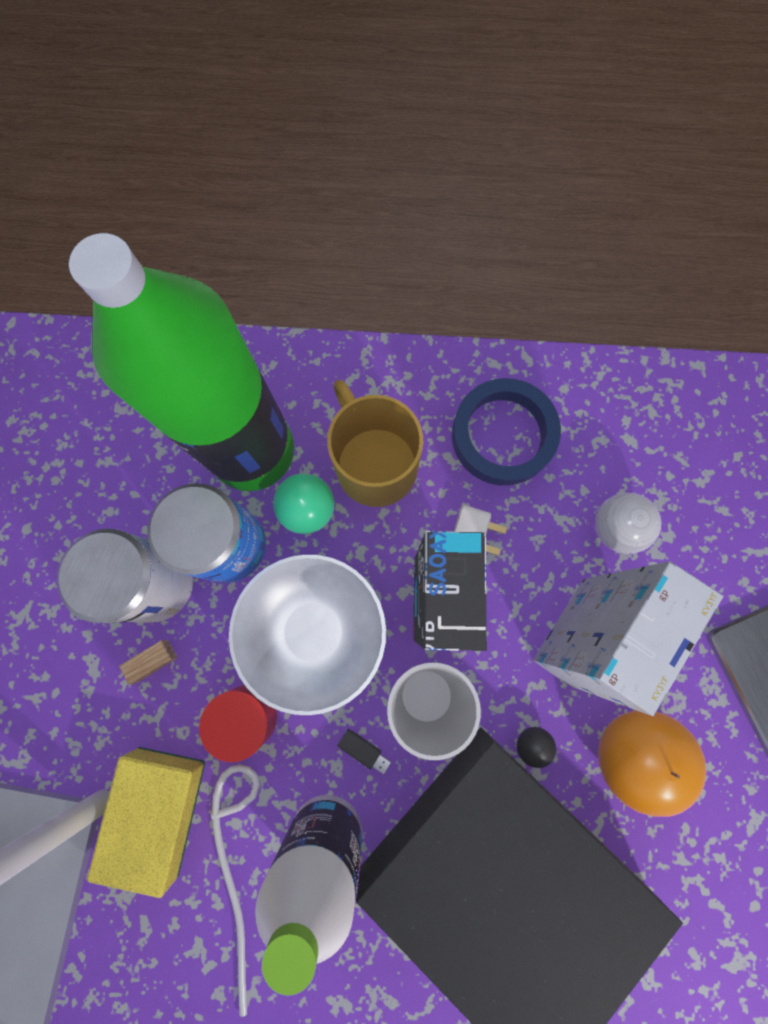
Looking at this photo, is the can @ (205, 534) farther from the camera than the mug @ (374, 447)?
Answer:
no
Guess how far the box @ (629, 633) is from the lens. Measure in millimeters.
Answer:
377
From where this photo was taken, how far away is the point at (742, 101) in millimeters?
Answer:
1627
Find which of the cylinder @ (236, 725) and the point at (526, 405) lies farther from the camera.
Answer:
point at (526, 405)
